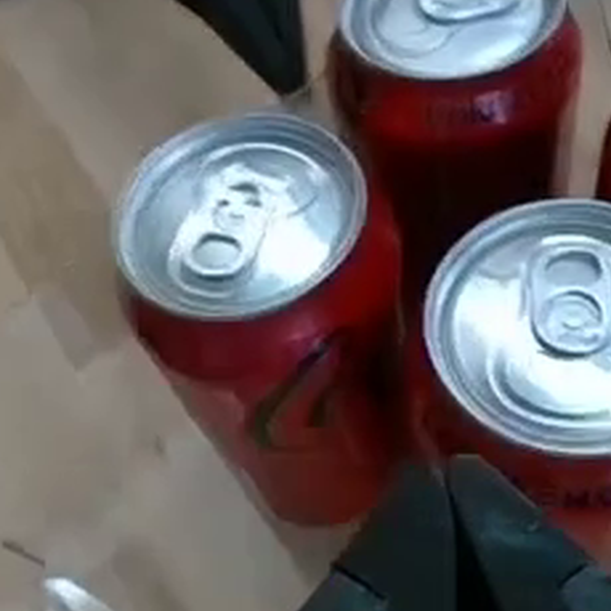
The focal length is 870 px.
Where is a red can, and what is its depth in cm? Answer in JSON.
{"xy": [256, 229], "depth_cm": 17.9}
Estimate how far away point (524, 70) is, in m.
0.198
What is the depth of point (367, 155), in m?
0.220
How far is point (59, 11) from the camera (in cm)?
43.9
